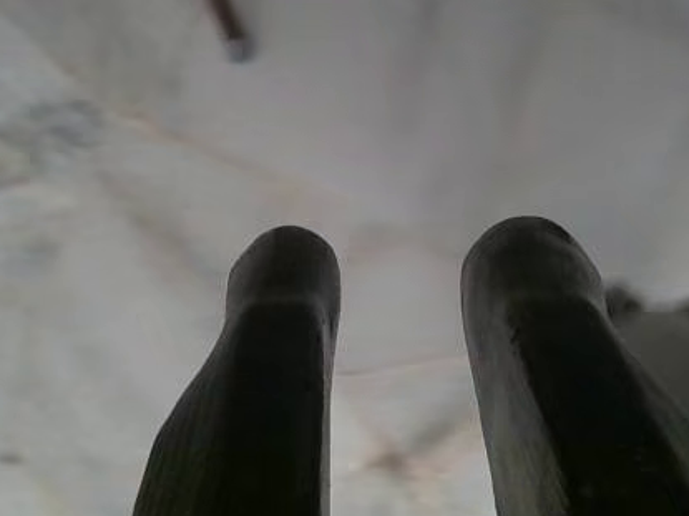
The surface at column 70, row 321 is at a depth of twenty-nine inches.
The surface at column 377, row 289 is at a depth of twenty-five inches.
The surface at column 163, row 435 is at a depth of three inches.
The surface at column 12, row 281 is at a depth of twenty-nine inches.
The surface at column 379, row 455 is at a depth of twenty-five inches.
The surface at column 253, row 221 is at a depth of twenty-five inches.
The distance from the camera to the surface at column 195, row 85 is twenty-five inches.
